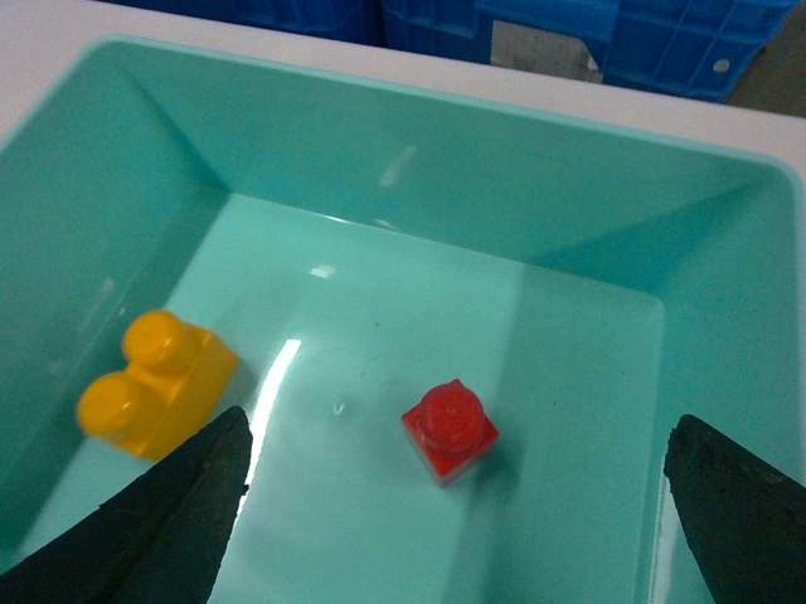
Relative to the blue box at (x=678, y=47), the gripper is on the left.
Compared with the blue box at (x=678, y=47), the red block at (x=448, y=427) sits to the left in the photo.
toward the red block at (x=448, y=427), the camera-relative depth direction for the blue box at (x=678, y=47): closer
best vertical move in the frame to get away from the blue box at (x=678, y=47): down
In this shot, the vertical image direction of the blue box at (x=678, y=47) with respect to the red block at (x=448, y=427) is up.
